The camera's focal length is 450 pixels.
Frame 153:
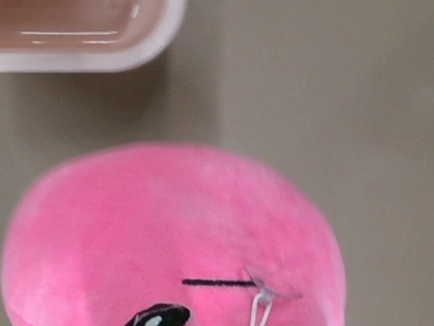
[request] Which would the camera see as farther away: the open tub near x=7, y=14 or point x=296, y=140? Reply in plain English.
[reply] That's point x=296, y=140.
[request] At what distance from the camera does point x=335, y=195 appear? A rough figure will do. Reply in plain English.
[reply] Maybe 0.55 metres.
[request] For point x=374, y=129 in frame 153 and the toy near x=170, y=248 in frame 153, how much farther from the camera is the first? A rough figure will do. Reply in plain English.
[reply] Looks like 0.33 metres.
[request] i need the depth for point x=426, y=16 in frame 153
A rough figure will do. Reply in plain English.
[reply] About 0.52 metres.
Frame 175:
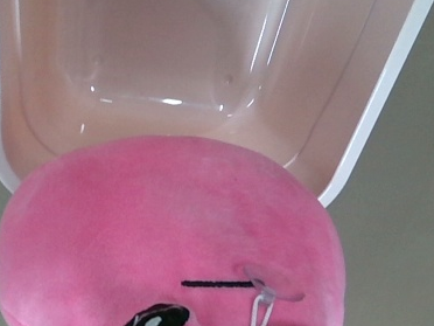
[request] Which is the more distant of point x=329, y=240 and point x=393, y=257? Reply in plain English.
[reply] Point x=393, y=257 is the more distant one.
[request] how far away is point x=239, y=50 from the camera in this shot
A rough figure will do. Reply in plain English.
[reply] Depth: 0.40 metres.
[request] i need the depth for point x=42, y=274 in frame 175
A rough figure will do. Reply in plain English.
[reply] 0.19 metres or so.
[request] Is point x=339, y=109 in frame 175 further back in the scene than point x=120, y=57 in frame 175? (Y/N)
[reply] N
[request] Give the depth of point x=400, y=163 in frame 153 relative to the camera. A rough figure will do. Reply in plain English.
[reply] About 0.56 metres.
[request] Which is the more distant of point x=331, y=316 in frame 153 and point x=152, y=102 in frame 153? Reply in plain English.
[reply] My answer is point x=152, y=102 in frame 153.
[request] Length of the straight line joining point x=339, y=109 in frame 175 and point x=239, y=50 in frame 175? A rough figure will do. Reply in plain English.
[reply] About 0.12 metres.
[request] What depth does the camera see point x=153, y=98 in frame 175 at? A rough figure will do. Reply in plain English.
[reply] Its depth is about 0.41 metres.
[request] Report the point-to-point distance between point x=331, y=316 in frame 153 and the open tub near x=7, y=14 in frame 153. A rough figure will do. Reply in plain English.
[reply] About 0.42 metres apart.
